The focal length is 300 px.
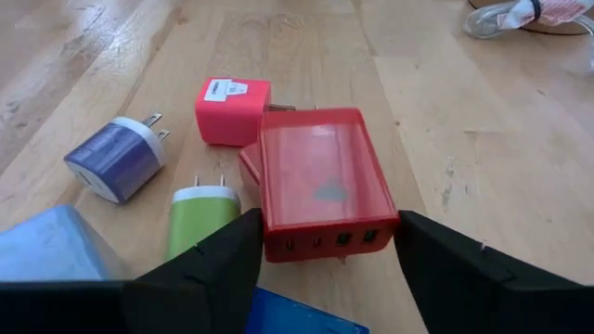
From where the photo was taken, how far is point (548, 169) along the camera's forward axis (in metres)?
0.189

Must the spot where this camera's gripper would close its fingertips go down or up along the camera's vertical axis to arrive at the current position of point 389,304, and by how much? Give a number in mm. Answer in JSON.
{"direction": "down", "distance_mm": 42}

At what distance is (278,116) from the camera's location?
12.2 centimetres

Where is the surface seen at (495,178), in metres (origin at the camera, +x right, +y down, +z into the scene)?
(0.120, 0.006, 0.182)

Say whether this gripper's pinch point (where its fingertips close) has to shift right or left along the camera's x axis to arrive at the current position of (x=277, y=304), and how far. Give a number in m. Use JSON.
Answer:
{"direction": "left", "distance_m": 0.019}

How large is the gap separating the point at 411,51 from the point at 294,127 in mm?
215

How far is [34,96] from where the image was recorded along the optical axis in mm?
211

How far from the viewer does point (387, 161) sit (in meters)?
0.186

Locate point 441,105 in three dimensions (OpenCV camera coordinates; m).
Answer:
(0.109, -0.048, 0.228)

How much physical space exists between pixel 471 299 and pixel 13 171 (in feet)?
0.739

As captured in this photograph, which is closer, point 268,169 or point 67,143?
point 268,169

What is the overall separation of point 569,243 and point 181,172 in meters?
0.214

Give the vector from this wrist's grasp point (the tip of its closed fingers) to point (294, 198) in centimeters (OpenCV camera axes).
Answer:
(-1.2, -0.9, -0.9)

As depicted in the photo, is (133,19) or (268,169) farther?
(133,19)

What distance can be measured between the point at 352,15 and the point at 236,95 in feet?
0.726

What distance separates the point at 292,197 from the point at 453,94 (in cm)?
19.8

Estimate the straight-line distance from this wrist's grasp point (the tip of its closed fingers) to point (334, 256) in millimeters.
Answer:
15

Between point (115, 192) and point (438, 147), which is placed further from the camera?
point (438, 147)

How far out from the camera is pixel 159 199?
161 mm

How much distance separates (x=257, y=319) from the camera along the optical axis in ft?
0.361

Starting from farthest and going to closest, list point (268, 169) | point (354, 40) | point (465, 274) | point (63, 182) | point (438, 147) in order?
point (354, 40), point (438, 147), point (63, 182), point (268, 169), point (465, 274)

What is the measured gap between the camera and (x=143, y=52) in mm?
255

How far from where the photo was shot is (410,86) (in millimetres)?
241

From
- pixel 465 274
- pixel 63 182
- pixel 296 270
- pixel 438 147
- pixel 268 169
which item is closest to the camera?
pixel 465 274

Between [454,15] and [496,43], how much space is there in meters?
0.066

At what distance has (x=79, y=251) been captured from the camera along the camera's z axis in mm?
95

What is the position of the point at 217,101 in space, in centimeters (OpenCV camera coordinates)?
(-4.5, -3.7, 16.8)
